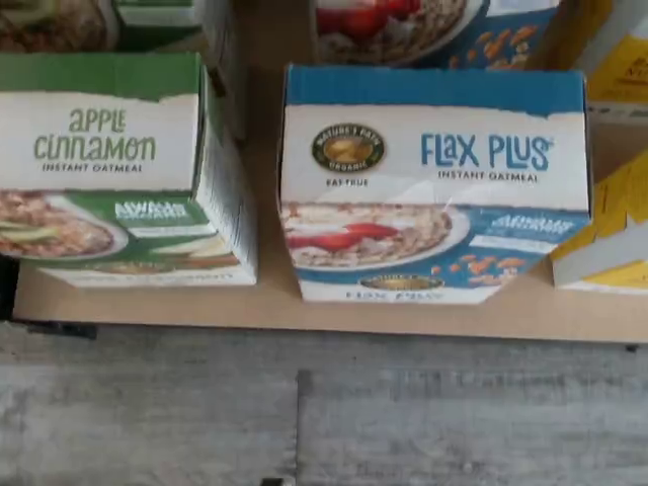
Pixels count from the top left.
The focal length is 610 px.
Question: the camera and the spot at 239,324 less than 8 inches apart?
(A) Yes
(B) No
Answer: (B)

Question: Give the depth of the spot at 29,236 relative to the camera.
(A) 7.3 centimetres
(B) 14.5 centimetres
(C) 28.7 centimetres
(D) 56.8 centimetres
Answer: (C)

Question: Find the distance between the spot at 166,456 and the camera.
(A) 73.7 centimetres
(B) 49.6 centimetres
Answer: (B)

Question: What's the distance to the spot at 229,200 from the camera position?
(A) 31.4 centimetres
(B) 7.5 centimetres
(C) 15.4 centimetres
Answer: (A)

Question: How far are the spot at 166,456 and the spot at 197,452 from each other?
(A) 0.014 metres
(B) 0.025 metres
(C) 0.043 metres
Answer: (B)

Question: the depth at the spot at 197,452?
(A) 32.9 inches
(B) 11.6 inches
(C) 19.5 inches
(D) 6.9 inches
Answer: (C)

